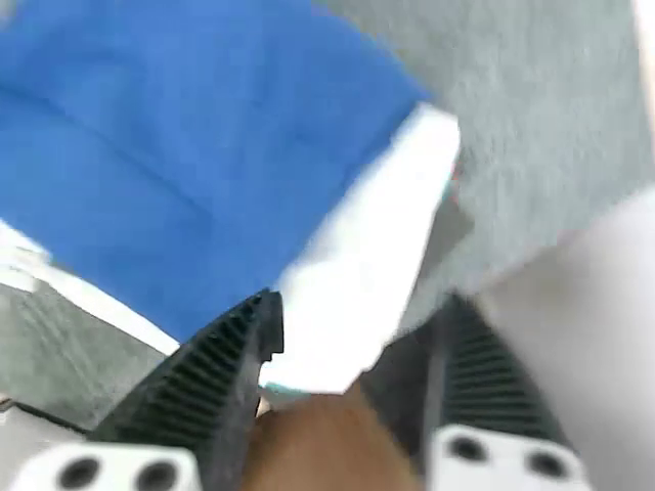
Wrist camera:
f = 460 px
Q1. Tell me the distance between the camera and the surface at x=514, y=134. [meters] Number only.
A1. 0.300

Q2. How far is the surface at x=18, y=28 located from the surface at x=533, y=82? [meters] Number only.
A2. 0.289

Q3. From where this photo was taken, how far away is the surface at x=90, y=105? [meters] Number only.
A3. 0.244

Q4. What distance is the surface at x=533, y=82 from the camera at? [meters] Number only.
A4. 0.293

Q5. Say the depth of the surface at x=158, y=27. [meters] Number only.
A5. 0.243

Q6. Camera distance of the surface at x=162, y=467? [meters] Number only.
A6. 0.072

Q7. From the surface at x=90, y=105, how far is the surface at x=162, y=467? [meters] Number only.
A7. 0.223

